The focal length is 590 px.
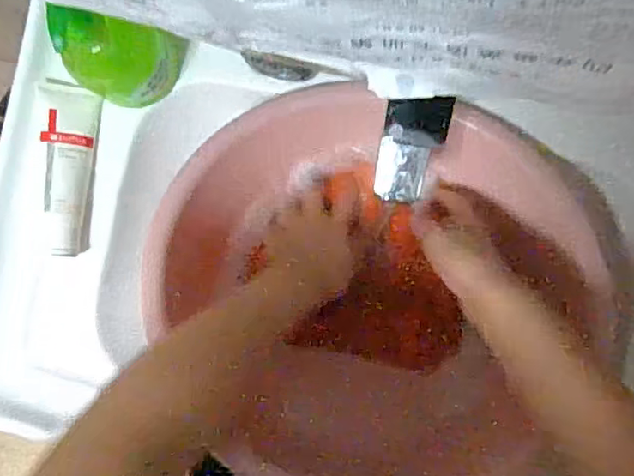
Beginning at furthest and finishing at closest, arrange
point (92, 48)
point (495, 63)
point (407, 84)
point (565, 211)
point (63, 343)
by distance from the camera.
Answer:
1. point (63, 343)
2. point (565, 211)
3. point (92, 48)
4. point (407, 84)
5. point (495, 63)

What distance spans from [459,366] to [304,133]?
0.270m

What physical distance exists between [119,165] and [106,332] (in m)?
0.166

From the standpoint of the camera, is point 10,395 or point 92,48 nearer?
point 92,48

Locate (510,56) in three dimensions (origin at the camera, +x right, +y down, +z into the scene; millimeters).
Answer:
(64, -62, 204)

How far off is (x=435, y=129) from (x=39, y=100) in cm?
39.3

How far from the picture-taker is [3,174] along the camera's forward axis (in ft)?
1.750

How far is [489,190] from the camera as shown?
1.808ft

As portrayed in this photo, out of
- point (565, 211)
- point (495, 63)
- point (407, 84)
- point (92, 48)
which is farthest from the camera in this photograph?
point (565, 211)

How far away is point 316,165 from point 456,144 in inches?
5.35

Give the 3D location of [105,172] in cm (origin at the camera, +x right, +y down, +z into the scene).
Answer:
(-21.3, -6.6, 56.4)

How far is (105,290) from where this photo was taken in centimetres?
56.5

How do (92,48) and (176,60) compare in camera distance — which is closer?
(92,48)

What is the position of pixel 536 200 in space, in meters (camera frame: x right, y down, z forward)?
(0.188, -0.034, 0.530)

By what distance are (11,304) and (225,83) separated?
0.986 feet

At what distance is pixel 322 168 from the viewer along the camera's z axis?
598 mm

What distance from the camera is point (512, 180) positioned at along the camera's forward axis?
54.2cm

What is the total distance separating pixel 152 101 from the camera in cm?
53.6

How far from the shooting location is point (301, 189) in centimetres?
59.9

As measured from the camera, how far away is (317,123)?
57.6cm

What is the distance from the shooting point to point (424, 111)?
358 millimetres

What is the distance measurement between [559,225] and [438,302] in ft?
0.444
